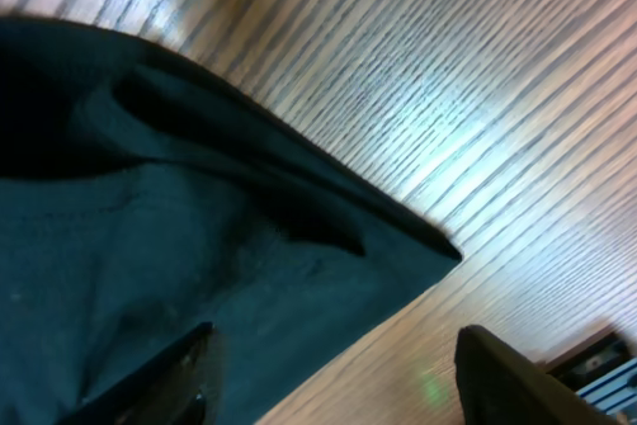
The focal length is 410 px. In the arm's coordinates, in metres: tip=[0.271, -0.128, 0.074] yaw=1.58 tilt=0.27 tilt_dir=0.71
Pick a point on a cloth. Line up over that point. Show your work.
Cloth: pixel (155, 216)
Going straight down, the gripper lands at: (303, 164)
Error right in the image ~ -0.058 m
Error up in the image ~ -0.016 m
Image right, in the arm's axes = (cos(yaw), sin(yaw)) = (cos(1.58), sin(1.58)) = (-0.009, 1.000)
Image up, in the arm's axes = (-sin(yaw), cos(yaw)) = (-1.000, -0.009)
Move = error right * image right + error up * image up = -0.058 * (-0.009, 1.000) + (-0.016) * (-1.000, -0.009) = (0.017, -0.058) m
New position = tip + move = (0.271, -0.128) + (0.017, -0.058) = (0.288, -0.186) m
Length of the move = sqrt(0.017**2 + (-0.058)**2) = 0.060 m
Lined up to begin with (within 0.02 m)? 0.060 >= 0.02, so no
